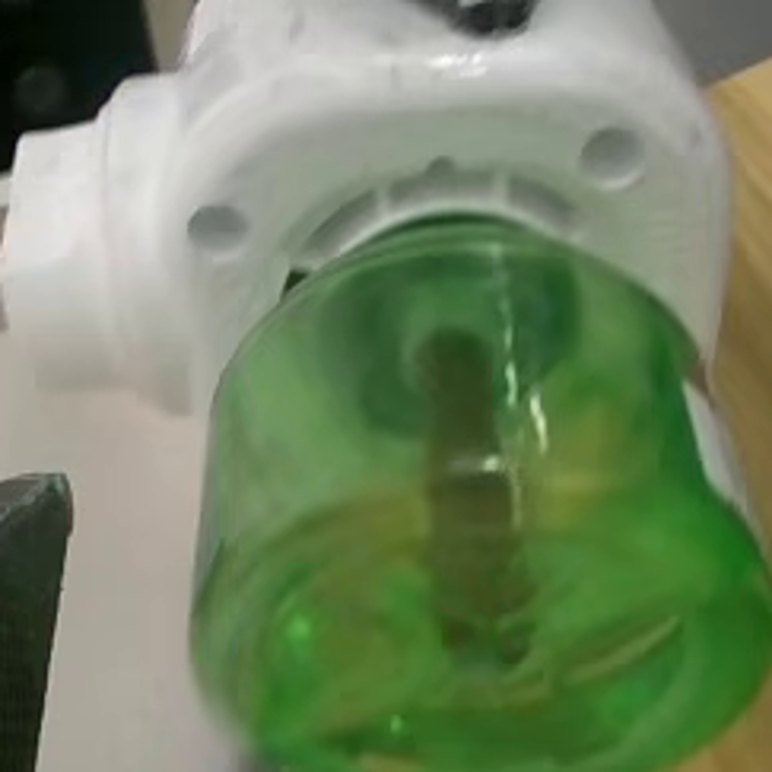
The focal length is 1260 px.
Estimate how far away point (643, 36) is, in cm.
10.8
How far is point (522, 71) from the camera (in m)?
0.102
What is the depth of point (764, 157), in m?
0.503
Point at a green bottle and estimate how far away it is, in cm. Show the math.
Location: (484, 592)
Opposite edges: (194, 613), (719, 439)
Apparent size = √((719 − 194)² + (613 − 439)²) = 553 px
Physical size ≈ 4.2 cm
Distance = focal length × physical size ÷ apparent size = 1260 × 4.2 ÷ 553 = 9.6 cm
